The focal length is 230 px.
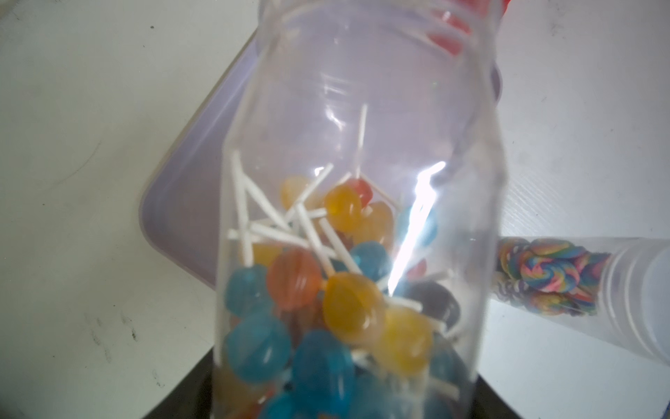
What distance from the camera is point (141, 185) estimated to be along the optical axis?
210 mm

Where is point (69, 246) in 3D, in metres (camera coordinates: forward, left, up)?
(0.201, 0.229, -0.030)

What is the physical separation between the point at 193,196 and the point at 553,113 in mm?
363

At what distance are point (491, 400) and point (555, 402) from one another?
0.252m

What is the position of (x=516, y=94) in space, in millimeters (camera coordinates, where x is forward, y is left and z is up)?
(241, -189, 111)

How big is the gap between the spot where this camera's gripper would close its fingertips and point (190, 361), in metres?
0.175

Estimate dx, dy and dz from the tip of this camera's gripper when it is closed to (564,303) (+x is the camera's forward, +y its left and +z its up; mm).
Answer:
(44, -137, -2)

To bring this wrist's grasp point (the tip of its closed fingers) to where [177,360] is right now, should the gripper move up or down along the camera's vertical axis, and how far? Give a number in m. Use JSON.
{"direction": "down", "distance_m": 0.070}

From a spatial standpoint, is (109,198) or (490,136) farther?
(490,136)

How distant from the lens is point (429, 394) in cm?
8.2

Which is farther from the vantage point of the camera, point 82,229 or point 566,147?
point 566,147

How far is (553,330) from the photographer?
0.220 meters

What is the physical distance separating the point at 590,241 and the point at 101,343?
0.365m

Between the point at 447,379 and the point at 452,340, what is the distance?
16.5cm

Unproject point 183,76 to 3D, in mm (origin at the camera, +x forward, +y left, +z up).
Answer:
(221, 143, 117)

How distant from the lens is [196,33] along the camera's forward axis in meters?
0.226

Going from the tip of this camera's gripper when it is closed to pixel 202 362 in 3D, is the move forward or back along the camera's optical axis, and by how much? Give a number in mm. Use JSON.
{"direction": "back", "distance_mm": 21}

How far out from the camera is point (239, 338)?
9.3 cm

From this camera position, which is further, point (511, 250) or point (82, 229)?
point (82, 229)

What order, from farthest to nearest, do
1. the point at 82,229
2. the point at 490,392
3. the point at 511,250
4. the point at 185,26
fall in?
1. the point at 185,26
2. the point at 82,229
3. the point at 511,250
4. the point at 490,392

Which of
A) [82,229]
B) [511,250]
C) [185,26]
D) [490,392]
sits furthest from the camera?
[185,26]

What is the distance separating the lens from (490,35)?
24.4cm

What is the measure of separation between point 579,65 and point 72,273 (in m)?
0.526

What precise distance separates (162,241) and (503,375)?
1.070ft

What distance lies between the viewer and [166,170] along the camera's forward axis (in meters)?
0.208

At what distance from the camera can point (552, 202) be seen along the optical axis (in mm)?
232

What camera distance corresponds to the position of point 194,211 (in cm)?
20.7
